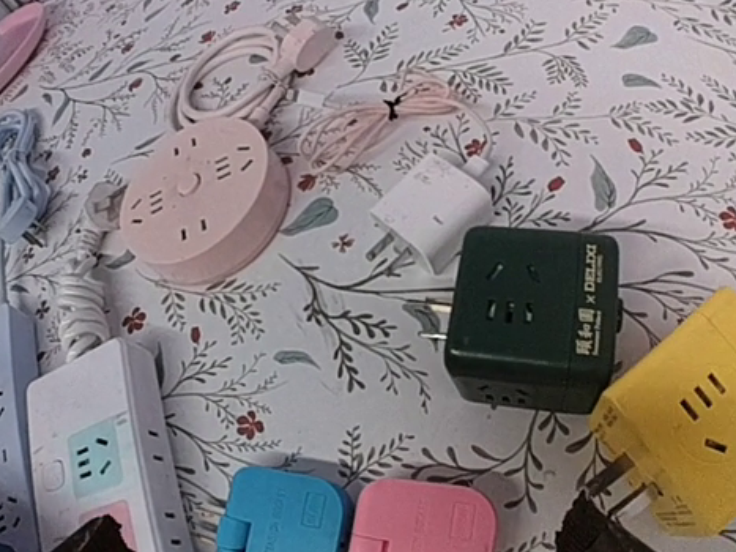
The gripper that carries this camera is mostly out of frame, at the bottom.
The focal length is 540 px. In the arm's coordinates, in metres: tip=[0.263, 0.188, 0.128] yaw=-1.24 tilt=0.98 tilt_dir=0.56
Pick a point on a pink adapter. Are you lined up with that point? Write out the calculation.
Pink adapter: at (423, 537)
Where the gripper would land, going straight down: (436, 542)
Gap right in the image ≈ -0.005 m
Gap up in the image ≈ 0.003 m
Image right, in the arm's axes = (cos(yaw), sin(yaw)) = (cos(-1.24), sin(-1.24)) = (0.325, -0.946)
Image up, in the arm's axes = (-sin(yaw), cos(yaw)) = (0.946, 0.325)
Move = gap right × image right + gap up × image up = -0.005 × (0.325, -0.946) + 0.003 × (0.946, 0.325) = (0.001, 0.006) m
Goal = tip + move = (0.263, 0.188) + (0.001, 0.006) = (0.264, 0.194) m
Distance to move = √(0.001² + 0.006²) = 0.006 m
Lined up (within 0.02 m)? 0.006 < 0.02, so yes
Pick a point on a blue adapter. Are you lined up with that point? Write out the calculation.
Blue adapter: at (287, 522)
Where the gripper would land, going straight down: (436, 542)
Gap right in the image ≈ -0.061 m
Gap up in the image ≈ 0.010 m
Image right, in the arm's axes = (cos(yaw), sin(yaw)) = (cos(-1.24), sin(-1.24)) = (0.325, -0.946)
Image up, in the arm's axes = (-sin(yaw), cos(yaw)) = (0.946, 0.325)
Move = gap right × image right + gap up × image up = -0.061 × (0.325, -0.946) + 0.010 × (0.946, 0.325) = (-0.010, 0.061) m
Goal = tip + move = (0.263, 0.188) + (-0.010, 0.061) = (0.253, 0.249) m
Distance to move = √((-0.010)² + 0.061²) = 0.062 m
Lined up (within 0.02 m)? 0.062 ≥ 0.02, so no
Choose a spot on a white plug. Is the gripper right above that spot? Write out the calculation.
White plug: at (426, 213)
Where the gripper would land, going straight down: (436, 542)
Gap right in the image ≈ 0.009 m
Gap up in the image ≈ 0.137 m
Image right, in the arm's axes = (cos(yaw), sin(yaw)) = (cos(-1.24), sin(-1.24)) = (0.325, -0.946)
Image up, in the arm's axes = (-sin(yaw), cos(yaw)) = (0.946, 0.325)
Move = gap right × image right + gap up × image up = 0.009 × (0.325, -0.946) + 0.137 × (0.946, 0.325) = (0.133, 0.036) m
Goal = tip + move = (0.263, 0.188) + (0.133, 0.036) = (0.396, 0.224) m
Distance to move = √(0.133² + 0.036²) = 0.138 m
Lined up (within 0.02 m)? 0.138 ≥ 0.02, so no
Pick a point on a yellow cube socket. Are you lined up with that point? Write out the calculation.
Yellow cube socket: at (709, 415)
Where the gripper would land, going straight down: (436, 542)
Gap right in the image ≈ 0.094 m
Gap up in the image ≈ 0.025 m
Image right, in the arm's axes = (cos(yaw), sin(yaw)) = (cos(-1.24), sin(-1.24)) = (0.325, -0.946)
Image up, in the arm's axes = (-sin(yaw), cos(yaw)) = (0.946, 0.325)
Move = gap right × image right + gap up × image up = 0.094 × (0.325, -0.946) + 0.025 × (0.946, 0.325) = (0.054, -0.081) m
Goal = tip + move = (0.263, 0.188) + (0.054, -0.081) = (0.317, 0.107) m
Distance to move = √(0.054² + (-0.081)²) = 0.097 m
Lined up (within 0.02 m)? 0.097 ≥ 0.02, so no
